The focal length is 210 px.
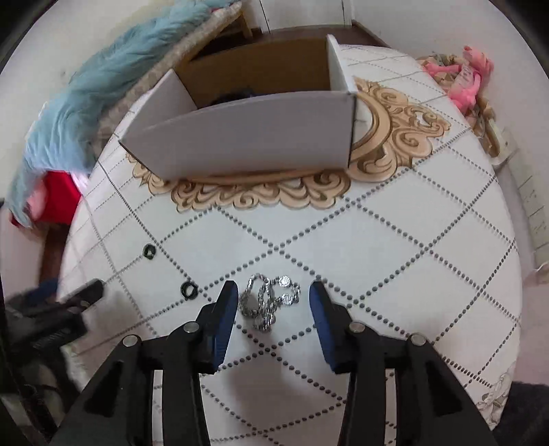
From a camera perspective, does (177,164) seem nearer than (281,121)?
No

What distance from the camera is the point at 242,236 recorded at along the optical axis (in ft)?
0.502

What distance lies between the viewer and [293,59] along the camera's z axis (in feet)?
0.524

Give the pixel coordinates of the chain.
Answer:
[266, 303]

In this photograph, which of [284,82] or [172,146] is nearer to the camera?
[172,146]

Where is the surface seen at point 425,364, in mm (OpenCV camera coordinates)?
(55, 47, 50)

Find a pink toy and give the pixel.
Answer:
[466, 79]

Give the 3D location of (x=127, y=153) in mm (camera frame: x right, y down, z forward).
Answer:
(-218, -119, 244)

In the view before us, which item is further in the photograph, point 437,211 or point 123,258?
point 123,258

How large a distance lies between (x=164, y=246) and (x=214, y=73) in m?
0.192

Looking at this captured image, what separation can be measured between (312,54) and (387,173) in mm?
140

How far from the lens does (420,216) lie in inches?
5.03

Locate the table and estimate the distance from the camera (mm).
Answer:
(394, 247), 126 mm

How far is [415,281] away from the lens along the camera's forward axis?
11.4 cm

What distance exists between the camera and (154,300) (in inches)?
5.93

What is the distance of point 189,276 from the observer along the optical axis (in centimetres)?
15.1

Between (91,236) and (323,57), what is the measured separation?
1.128 feet

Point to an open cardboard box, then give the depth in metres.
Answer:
[247, 144], 0.138 metres

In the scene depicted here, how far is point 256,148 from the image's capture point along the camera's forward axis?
14.2cm

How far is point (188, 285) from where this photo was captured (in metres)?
0.149

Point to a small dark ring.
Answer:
(188,290)

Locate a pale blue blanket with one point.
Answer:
[102,89]

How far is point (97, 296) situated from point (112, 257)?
5.5cm
